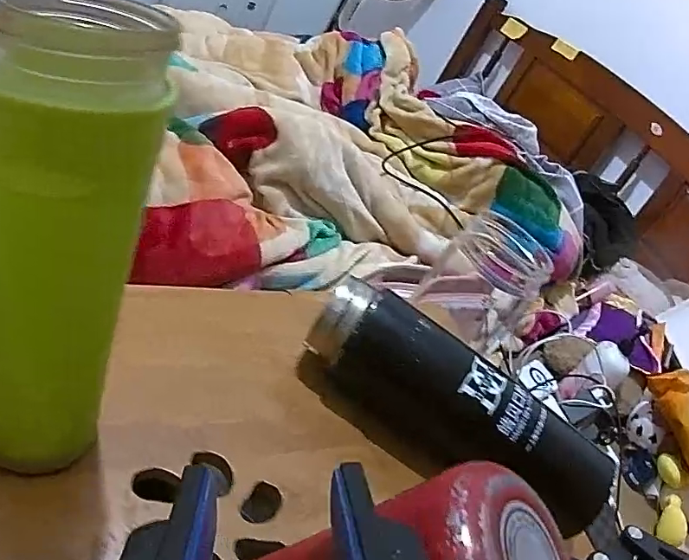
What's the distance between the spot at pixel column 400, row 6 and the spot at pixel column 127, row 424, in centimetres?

210.2cm

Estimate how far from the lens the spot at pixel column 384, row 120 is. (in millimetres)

939mm

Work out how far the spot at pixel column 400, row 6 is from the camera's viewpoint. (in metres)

1.942m

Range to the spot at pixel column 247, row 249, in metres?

0.553m

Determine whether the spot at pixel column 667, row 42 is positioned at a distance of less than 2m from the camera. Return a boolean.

true

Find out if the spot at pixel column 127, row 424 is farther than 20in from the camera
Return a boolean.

false

